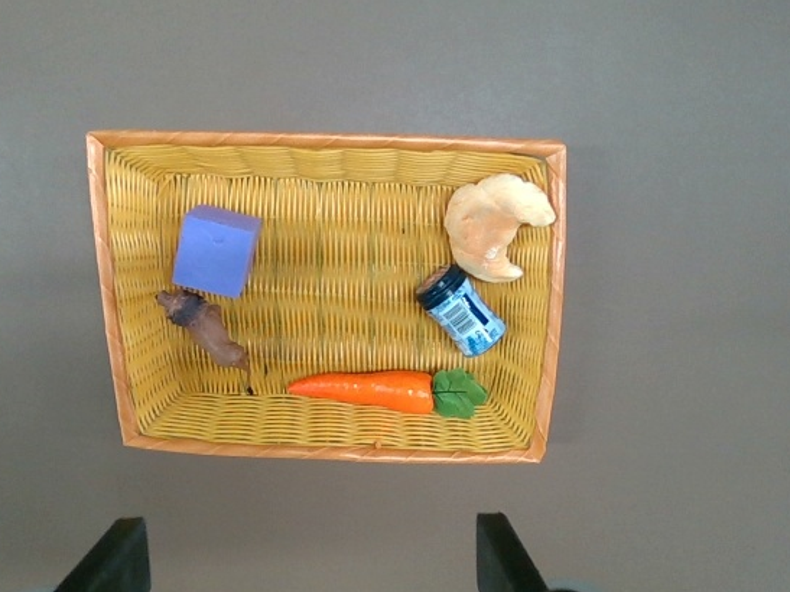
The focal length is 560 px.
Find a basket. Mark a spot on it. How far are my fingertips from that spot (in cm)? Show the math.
Where the fingertips would meet: pixel (314, 523), depth: about 16.4 cm
Basket: pixel (350, 205), depth: about 51.7 cm
Forward = object depth - fingertip depth = 51.7 - 16.4 = 35.3 cm
Right of the fingertips: about 1.0 cm
Down from the fingertips: about -16.5 cm
Total distance = sqrt(forward^2 + right^2 + down^2) = sqrt(35.3^2 + 1.0^2 + (-16.5)^2) = 39.0 cm
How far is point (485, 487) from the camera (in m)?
0.58
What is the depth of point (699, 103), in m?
0.49
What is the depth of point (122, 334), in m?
0.49
